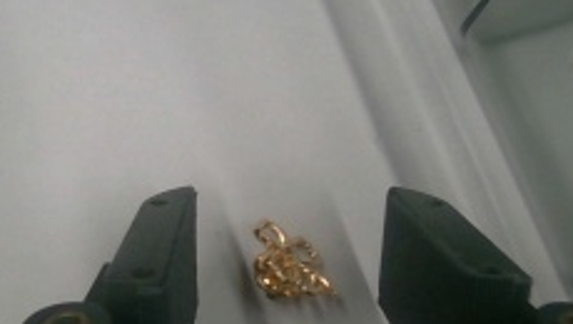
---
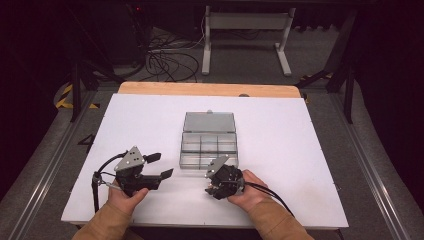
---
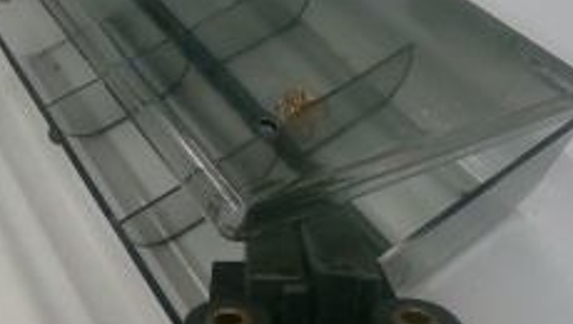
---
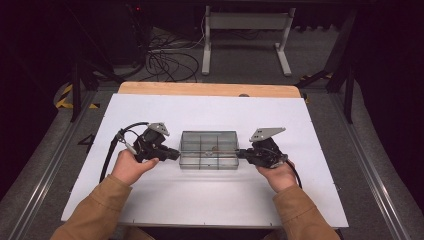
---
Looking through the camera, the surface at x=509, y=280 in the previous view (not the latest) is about 175 mm away.
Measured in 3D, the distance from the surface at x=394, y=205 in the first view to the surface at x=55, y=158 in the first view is 73 mm.
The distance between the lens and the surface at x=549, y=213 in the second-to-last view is 189 mm.
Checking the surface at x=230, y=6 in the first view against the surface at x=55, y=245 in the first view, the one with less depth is the surface at x=55, y=245 in the first view.
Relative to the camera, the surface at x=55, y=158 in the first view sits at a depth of 114 mm.
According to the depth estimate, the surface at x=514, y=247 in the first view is 123 mm from the camera.
